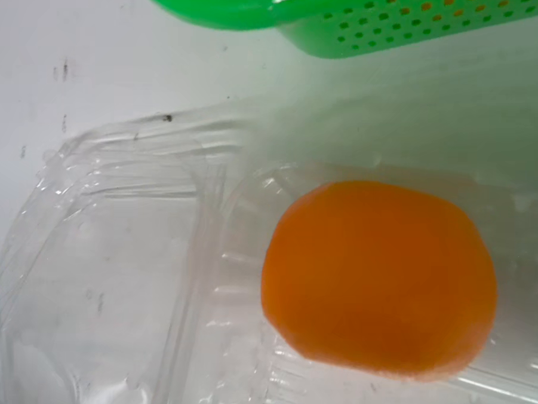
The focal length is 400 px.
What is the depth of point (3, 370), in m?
0.261
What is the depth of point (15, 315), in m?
0.264
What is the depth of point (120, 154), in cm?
24.7
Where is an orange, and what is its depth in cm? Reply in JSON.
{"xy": [380, 285], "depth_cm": 11.2}
